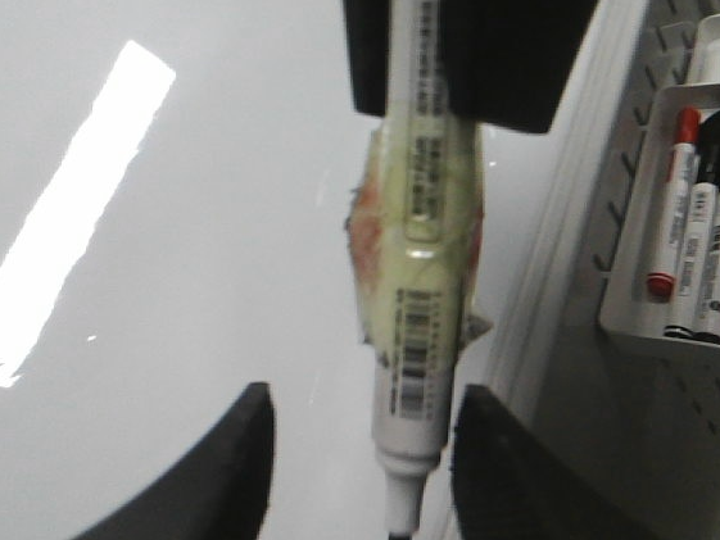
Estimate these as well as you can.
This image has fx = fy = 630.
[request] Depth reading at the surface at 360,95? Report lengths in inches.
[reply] 4.8
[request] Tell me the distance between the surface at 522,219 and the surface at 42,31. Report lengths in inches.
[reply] 8.0
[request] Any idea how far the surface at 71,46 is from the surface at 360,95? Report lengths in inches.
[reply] 7.0
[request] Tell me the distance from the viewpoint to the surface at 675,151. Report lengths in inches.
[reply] 16.9
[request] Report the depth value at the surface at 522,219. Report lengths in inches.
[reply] 10.2
